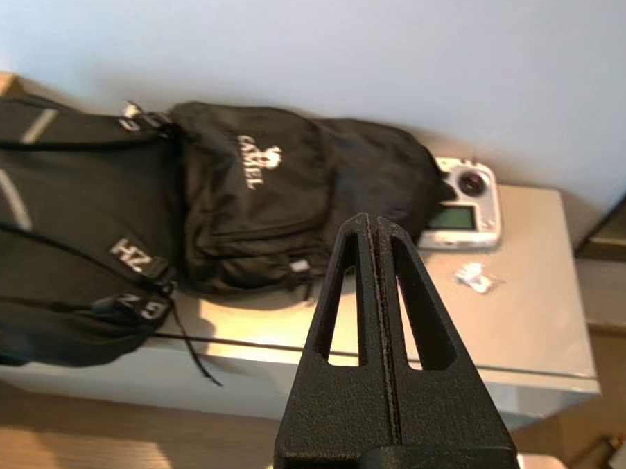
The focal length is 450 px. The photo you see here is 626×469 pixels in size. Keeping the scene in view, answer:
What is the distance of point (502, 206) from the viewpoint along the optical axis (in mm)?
745

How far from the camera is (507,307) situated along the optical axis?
2.109 feet

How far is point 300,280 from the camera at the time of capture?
615 mm

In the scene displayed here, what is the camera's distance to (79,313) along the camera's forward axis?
0.493 metres

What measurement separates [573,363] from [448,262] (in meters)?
0.221

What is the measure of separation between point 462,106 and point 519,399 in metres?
0.434

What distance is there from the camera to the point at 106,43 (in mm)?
650

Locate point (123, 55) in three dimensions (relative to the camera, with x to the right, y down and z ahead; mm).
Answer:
(-272, -257, 664)

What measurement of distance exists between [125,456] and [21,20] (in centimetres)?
94.3

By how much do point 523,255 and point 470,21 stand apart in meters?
0.360

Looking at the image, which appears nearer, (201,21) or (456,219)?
(201,21)

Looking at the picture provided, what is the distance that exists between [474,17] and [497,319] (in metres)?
0.405

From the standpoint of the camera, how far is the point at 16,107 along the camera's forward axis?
561 mm

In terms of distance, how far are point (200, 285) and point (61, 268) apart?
187 mm

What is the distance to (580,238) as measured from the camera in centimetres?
88.7

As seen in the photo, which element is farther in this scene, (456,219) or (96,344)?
(456,219)

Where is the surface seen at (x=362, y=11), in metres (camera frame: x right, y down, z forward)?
(0.062, -0.275, 0.557)

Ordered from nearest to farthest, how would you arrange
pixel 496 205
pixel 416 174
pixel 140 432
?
1. pixel 416 174
2. pixel 496 205
3. pixel 140 432

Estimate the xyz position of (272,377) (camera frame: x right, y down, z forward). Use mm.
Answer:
(-62, 222, 692)

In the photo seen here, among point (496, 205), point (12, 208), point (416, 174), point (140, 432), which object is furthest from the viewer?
point (140, 432)

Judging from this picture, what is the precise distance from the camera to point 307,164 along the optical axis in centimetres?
64.9

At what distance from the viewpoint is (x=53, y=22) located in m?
0.633

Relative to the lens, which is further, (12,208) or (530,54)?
(530,54)
